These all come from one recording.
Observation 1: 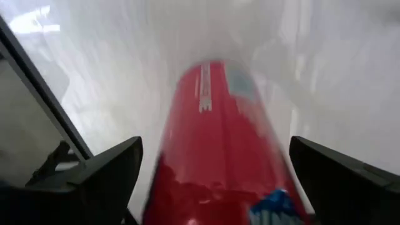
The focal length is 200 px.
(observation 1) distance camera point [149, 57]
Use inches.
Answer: 5.8 inches
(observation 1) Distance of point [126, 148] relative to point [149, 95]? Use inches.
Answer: 3.5 inches
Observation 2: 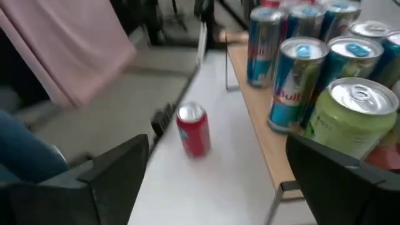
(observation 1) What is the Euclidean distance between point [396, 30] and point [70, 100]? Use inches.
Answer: 9.7 inches
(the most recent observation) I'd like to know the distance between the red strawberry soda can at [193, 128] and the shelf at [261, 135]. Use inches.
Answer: 5.4 inches
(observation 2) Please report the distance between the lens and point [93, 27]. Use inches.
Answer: 85.5 inches
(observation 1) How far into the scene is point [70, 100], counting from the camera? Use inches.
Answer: 6.8 inches
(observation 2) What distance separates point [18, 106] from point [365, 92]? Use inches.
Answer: 109.2 inches
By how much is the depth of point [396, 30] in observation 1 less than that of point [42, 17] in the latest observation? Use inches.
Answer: 64.9 inches
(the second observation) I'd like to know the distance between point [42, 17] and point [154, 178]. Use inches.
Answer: 82.8 inches
